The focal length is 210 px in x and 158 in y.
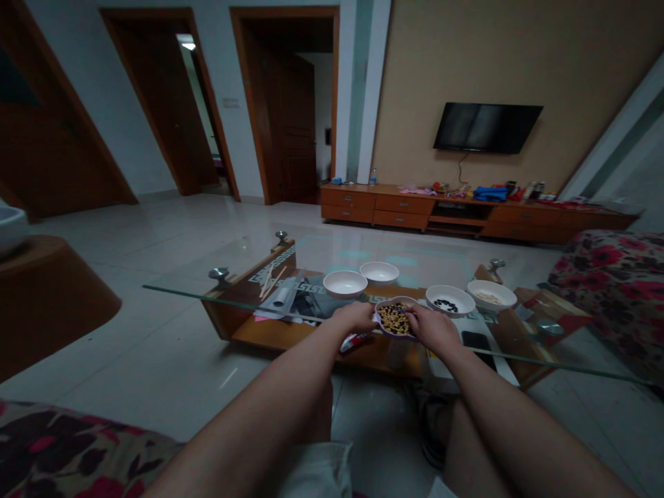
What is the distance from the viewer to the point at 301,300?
0.962 metres

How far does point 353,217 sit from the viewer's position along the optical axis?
76.47 inches

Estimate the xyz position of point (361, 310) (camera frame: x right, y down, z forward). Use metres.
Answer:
(0.063, 0.167, 0.443)

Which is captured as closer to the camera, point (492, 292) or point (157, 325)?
point (492, 292)

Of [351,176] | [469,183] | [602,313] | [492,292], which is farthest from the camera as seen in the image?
[351,176]

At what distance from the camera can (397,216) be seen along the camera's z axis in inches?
73.36

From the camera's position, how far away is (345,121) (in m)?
1.742

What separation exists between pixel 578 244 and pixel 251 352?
1.630 m

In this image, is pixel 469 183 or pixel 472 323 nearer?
pixel 472 323

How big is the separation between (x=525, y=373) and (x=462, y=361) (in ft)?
1.441

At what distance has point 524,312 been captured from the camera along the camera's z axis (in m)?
0.751

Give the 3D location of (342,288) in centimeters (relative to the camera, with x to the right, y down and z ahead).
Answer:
(3.1, 13.4, 56.6)

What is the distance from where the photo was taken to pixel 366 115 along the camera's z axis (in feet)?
5.525

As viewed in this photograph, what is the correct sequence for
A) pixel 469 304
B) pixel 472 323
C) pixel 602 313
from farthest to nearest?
pixel 602 313, pixel 472 323, pixel 469 304

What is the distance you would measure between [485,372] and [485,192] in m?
1.875

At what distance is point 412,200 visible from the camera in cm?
172.5

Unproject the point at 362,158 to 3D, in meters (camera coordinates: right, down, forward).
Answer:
(0.286, -1.111, 1.923)

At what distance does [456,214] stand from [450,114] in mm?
2749

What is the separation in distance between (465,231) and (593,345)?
125.6 cm

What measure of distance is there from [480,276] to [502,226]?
1224 millimetres

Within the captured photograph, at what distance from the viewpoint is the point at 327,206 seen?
6.405ft

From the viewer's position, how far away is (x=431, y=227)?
1.975 m

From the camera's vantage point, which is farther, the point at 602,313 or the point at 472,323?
the point at 602,313
